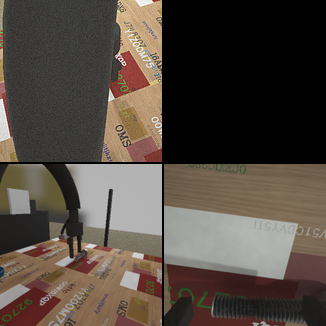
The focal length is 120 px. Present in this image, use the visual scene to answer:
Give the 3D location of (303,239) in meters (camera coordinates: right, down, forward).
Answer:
(0.052, -0.005, 0.102)

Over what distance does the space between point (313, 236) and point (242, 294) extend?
92 millimetres

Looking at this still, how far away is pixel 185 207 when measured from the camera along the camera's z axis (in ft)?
0.329

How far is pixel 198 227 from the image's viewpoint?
0.345ft

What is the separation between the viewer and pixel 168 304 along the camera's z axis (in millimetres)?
137

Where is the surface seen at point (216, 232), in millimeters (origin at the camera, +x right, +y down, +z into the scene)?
(-26, -11, 105)

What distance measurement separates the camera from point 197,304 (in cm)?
13.4

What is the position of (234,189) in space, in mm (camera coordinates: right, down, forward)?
(-9, -44, 93)

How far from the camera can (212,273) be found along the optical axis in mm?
120

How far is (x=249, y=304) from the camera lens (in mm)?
101

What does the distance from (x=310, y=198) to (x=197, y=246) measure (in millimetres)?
107

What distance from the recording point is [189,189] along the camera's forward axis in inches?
3.76

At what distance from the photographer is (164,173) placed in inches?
3.66

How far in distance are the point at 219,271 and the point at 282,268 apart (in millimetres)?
64

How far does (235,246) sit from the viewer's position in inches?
4.27

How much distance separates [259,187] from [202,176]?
0.046m
